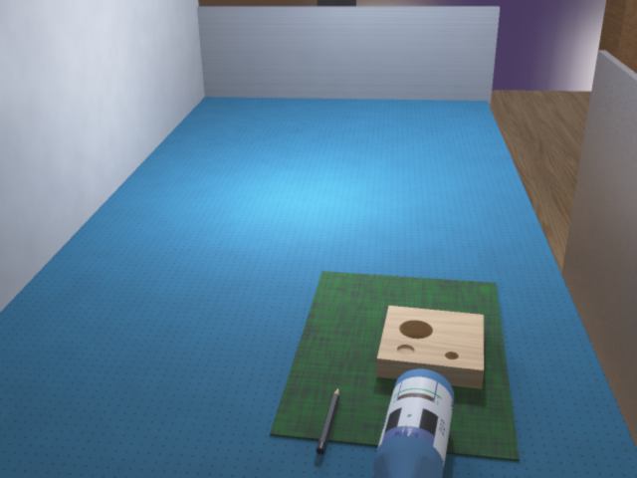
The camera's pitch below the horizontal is 26 degrees.
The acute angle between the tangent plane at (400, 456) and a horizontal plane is 32 degrees.
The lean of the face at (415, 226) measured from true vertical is 90 degrees.
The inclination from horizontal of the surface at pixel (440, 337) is 0 degrees.
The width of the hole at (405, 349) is 1 in.
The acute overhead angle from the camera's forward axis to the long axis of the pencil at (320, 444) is 12 degrees.
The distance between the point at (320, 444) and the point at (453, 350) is 9 in.
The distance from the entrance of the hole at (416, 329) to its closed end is 1 in.
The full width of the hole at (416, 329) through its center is 2 in.
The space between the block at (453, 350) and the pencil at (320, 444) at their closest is 2 in.
